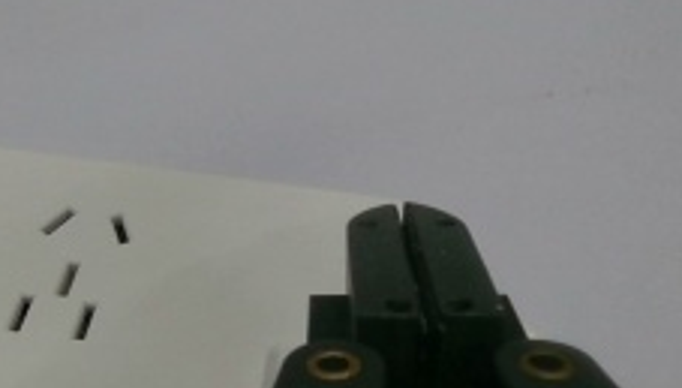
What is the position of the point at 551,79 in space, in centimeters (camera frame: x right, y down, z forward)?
(7.5, -4.0, 23.5)

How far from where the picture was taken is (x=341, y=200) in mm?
156

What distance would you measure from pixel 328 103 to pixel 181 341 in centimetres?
10.9

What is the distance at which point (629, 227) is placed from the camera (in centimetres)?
19.3

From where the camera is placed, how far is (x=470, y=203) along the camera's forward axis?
0.192 metres

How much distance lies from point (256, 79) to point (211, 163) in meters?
0.041

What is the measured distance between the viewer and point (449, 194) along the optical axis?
0.194 meters

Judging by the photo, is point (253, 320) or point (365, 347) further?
point (253, 320)

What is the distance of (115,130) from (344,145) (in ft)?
0.228

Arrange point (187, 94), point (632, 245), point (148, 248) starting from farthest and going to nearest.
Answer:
point (187, 94), point (632, 245), point (148, 248)

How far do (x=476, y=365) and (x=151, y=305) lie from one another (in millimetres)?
77

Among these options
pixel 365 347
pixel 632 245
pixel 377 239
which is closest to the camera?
pixel 365 347

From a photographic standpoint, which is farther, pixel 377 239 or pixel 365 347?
pixel 377 239

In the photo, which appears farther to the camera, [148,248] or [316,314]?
[148,248]

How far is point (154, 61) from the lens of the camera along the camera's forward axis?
220 millimetres

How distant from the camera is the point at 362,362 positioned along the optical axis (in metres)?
0.071

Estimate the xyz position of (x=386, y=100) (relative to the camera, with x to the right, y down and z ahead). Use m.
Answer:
(0.015, -0.031, 0.218)

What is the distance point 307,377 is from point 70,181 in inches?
4.03

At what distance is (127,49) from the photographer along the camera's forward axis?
0.732ft

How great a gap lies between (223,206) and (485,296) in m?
0.082

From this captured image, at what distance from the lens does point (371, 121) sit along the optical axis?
8.31 inches

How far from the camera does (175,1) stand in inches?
9.59

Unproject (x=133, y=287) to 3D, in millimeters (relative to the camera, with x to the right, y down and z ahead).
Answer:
(-43, 19, 133)
